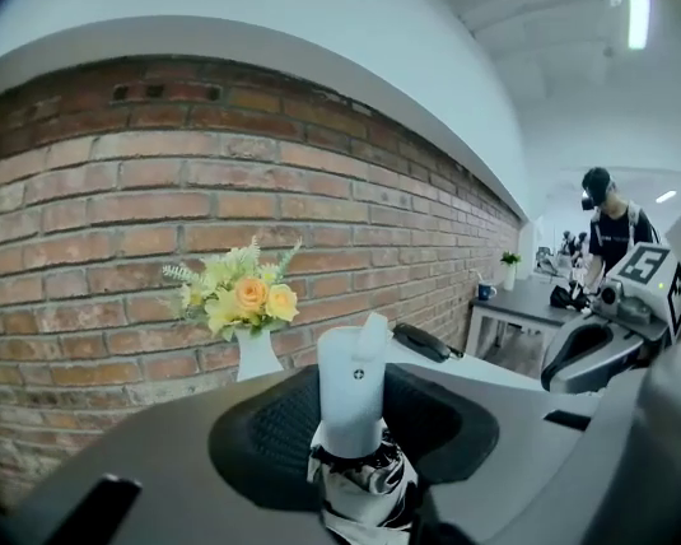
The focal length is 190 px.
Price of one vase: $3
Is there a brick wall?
Yes, there is.
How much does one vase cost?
One vase costs $3.
Would you say the point at (351, 389) or point (317, 248) is farther from the camera?
point (317, 248)
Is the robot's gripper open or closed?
Unclear from this view
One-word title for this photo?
Workshop
How much farther away does point (475, 112) sit than point (306, 326) (meters)? Just the number.
0.152
